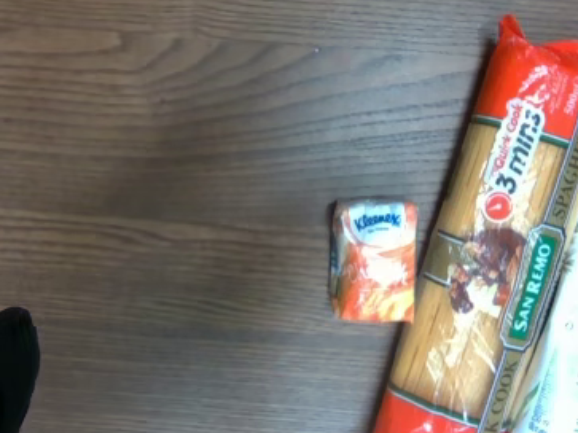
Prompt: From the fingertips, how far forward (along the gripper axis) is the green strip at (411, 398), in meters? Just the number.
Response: 0.155

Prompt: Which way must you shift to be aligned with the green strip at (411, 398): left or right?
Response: right

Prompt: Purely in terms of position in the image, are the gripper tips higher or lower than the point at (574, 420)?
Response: higher

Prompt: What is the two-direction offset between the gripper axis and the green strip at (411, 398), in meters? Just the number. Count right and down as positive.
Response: (0.070, 0.209)

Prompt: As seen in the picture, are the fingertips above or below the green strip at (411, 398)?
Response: above

